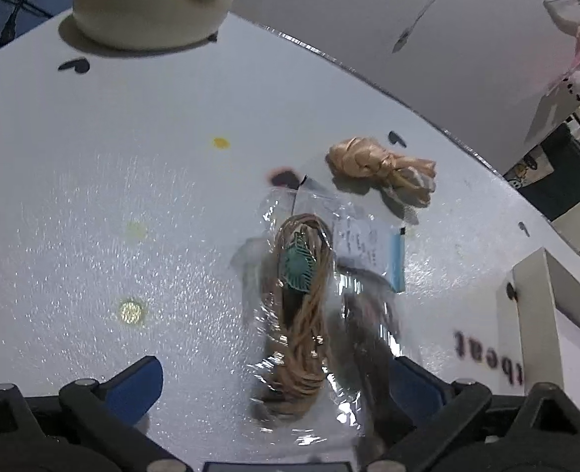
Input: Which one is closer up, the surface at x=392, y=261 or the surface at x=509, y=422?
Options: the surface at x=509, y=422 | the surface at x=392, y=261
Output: the surface at x=509, y=422
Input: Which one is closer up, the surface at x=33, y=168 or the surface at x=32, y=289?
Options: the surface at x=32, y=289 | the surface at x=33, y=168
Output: the surface at x=32, y=289
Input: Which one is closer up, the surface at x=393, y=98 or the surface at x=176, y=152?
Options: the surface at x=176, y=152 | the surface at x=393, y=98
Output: the surface at x=176, y=152
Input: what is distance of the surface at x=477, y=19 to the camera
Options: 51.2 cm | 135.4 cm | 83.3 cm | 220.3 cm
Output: 83.3 cm
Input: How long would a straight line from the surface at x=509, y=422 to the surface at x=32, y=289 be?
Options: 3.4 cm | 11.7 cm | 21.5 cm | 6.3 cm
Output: 21.5 cm
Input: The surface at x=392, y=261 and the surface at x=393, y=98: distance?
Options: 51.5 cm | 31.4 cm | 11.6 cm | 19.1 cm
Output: 31.4 cm
